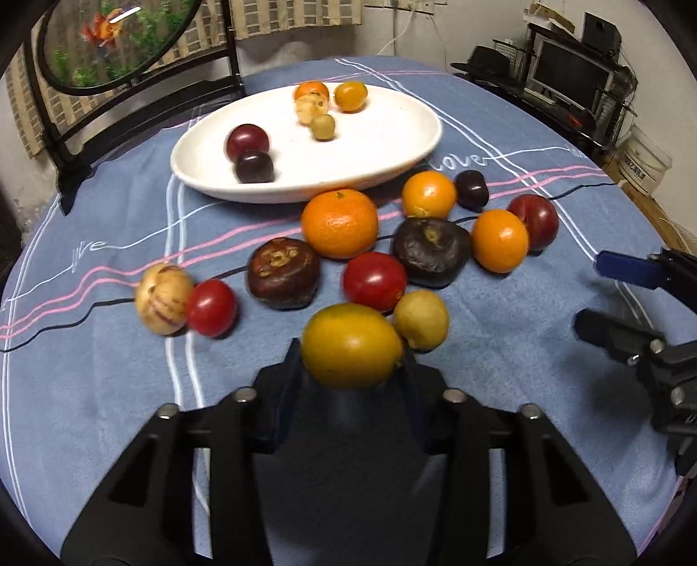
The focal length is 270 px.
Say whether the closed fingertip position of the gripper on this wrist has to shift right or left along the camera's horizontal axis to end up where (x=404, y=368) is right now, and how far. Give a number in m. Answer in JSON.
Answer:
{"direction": "right", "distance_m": 0.022}

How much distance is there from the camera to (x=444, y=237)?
0.141 m

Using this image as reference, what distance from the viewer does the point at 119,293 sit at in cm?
13.6

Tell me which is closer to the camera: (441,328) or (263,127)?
(441,328)

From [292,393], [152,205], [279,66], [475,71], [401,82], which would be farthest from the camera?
[475,71]

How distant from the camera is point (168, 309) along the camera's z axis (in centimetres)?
11.6

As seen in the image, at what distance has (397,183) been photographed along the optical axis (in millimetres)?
197

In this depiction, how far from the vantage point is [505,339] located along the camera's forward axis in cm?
12.5

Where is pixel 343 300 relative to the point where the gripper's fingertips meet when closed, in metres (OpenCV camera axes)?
(-0.002, -0.022, 0.013)

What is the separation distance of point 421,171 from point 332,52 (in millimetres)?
999

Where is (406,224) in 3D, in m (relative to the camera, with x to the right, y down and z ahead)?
(0.034, -0.029, 0.148)

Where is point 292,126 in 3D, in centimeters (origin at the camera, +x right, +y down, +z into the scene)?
(-5.9, -16.2, 25.4)

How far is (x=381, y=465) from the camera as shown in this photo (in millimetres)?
94

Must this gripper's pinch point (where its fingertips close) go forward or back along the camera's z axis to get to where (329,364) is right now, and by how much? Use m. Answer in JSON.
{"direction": "back", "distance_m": 0.035}

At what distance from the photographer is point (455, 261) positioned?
0.135 metres

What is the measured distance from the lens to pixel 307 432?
104 mm

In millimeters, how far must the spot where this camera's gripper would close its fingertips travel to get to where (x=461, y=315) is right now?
64

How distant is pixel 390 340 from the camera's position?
10.1 centimetres

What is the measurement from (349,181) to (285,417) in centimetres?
12.5

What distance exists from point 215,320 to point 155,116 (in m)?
0.399

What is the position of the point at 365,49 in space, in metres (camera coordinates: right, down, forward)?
(0.074, -0.932, 0.807)

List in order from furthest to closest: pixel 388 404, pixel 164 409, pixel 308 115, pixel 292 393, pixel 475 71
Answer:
pixel 475 71 > pixel 308 115 > pixel 388 404 > pixel 292 393 > pixel 164 409

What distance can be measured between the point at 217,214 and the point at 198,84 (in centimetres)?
30.6

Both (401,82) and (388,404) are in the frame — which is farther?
(401,82)

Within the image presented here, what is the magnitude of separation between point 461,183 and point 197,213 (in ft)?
0.667

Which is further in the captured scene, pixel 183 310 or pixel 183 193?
pixel 183 193

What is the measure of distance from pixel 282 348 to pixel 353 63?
1.771ft
